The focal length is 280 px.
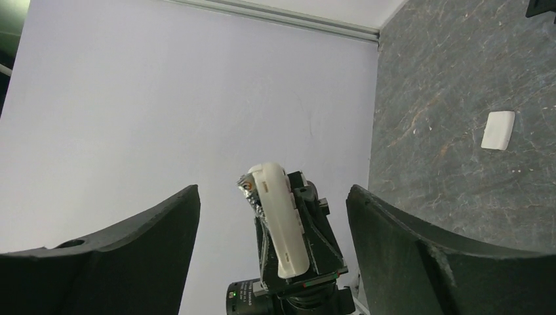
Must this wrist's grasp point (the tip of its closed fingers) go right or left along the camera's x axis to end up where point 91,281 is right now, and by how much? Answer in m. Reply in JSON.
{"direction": "left", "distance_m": 0.039}

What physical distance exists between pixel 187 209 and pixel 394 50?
2.265 ft

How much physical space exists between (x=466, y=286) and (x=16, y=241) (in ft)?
2.994

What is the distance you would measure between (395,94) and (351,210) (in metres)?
0.578

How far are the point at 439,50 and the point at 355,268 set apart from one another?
0.535 m

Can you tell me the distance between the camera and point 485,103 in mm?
389

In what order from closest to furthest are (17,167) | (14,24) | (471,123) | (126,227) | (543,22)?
(126,227), (543,22), (471,123), (17,167), (14,24)

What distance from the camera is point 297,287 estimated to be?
0.229 metres

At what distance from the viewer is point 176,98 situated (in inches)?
29.71

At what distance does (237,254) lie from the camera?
0.735 meters

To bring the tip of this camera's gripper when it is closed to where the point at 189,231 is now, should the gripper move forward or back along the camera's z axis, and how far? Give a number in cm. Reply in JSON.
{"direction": "back", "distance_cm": 2.0}

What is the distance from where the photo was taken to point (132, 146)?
72.7 centimetres

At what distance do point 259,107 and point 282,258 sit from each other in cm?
68.4

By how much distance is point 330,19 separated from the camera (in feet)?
2.632

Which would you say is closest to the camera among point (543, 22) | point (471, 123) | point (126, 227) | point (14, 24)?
point (126, 227)

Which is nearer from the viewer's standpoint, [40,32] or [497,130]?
[497,130]

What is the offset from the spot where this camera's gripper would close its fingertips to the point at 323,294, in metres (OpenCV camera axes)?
(0.047, 0.114, 0.123)

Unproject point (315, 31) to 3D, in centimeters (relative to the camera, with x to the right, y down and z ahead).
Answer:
(11.2, -37.0, 82.5)

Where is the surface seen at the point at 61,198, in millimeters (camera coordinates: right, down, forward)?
(-530, 99, 691)

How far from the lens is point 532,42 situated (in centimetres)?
33.6

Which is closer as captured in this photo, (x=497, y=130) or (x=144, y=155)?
(x=497, y=130)

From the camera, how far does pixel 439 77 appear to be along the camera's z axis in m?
0.495

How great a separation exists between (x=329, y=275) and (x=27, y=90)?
2.837ft

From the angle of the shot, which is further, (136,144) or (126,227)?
(136,144)

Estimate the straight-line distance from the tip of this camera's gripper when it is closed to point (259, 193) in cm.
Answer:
2.4

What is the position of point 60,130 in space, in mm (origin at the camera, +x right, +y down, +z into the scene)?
(-543, -69, 707)

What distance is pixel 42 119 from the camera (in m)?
0.704
